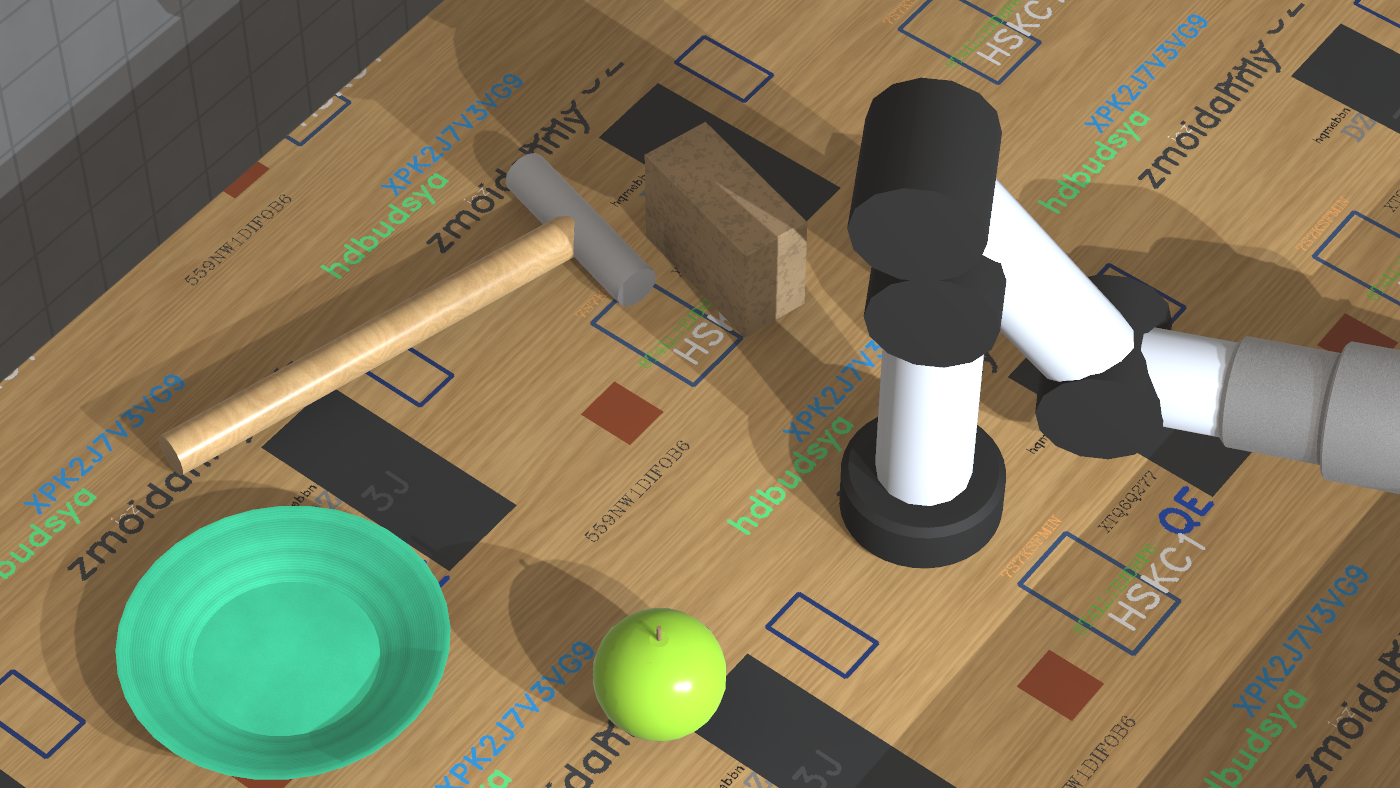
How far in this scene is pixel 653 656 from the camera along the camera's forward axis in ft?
6.074

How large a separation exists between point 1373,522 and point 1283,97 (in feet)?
1.035

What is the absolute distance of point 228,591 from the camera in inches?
76.59

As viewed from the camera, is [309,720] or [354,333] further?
[354,333]

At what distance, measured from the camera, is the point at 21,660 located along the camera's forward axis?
1.925 m

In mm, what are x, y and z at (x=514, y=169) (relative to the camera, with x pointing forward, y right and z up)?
(2111, -107, 129)

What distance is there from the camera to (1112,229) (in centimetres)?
211.4

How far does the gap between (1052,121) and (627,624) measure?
47.6 centimetres

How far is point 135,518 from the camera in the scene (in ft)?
6.506

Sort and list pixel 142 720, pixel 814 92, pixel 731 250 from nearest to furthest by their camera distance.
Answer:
pixel 142 720
pixel 731 250
pixel 814 92

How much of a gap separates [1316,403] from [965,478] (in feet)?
0.617

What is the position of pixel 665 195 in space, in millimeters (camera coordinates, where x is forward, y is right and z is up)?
(2058, -19, 111)

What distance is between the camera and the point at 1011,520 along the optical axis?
1983mm

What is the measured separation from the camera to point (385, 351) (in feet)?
6.674

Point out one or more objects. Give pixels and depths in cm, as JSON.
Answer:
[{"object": "plate", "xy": [283, 642], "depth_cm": 192.7}]

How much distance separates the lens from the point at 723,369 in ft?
6.721

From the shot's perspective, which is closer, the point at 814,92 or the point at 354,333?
the point at 354,333

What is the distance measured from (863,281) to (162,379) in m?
0.399
